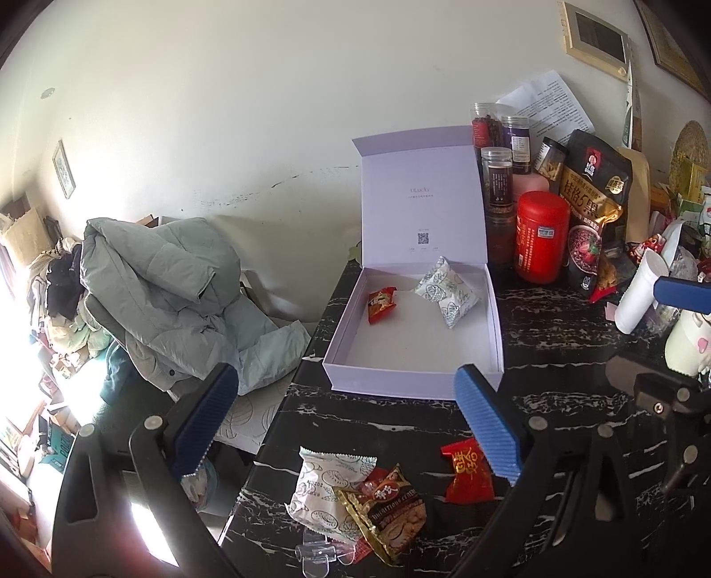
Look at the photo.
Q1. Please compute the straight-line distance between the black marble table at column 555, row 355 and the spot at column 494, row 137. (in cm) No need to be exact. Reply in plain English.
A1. Between the black marble table at column 555, row 355 and the spot at column 494, row 137, the distance is 43 cm.

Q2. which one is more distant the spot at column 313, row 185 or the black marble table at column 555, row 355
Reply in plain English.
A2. Of the spot at column 313, row 185 and the black marble table at column 555, row 355, the more remote from the camera is the spot at column 313, row 185.

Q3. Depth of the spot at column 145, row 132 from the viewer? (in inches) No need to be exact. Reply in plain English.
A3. The range from the camera to the spot at column 145, row 132 is 27 in.

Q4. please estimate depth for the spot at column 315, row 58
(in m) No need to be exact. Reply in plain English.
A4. Looking through the camera, the spot at column 315, row 58 is about 0.47 m away.

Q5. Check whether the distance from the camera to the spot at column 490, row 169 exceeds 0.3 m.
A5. yes

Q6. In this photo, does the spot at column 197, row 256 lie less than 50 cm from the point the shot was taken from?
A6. no

